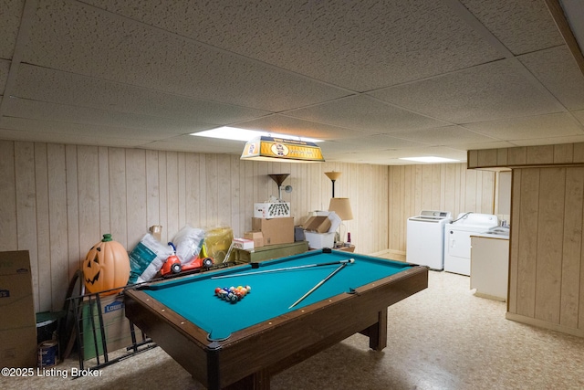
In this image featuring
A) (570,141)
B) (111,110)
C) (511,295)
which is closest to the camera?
(111,110)

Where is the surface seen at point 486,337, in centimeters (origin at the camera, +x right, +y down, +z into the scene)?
(195, 142, 337)

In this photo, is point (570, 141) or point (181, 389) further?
point (570, 141)

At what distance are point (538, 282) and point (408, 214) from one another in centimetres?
332

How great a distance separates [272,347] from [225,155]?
2.99 meters

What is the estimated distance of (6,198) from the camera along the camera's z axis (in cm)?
288

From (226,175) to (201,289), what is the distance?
2.11 m

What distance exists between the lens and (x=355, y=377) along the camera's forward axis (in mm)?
2703

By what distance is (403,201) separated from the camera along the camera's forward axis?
22.9 feet

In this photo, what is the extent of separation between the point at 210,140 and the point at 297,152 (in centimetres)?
88

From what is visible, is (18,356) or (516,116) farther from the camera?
(18,356)

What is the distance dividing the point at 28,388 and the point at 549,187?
16.6 ft

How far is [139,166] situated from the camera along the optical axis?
3.60 metres

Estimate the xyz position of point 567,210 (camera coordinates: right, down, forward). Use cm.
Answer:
(281, 16, 345)

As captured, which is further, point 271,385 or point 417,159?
point 417,159

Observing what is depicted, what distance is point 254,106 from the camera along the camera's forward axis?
5.64 feet

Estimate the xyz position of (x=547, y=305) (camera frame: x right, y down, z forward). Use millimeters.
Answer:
(2715, 1171, 3572)

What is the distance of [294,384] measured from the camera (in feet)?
8.59

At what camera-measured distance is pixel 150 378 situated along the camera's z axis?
269cm

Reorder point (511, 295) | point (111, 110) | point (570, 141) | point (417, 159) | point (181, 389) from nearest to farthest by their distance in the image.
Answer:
point (111, 110) < point (181, 389) < point (570, 141) < point (511, 295) < point (417, 159)

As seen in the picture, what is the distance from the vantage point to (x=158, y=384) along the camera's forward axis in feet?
8.57

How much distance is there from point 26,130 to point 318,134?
6.83 feet

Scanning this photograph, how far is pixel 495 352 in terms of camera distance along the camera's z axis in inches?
121
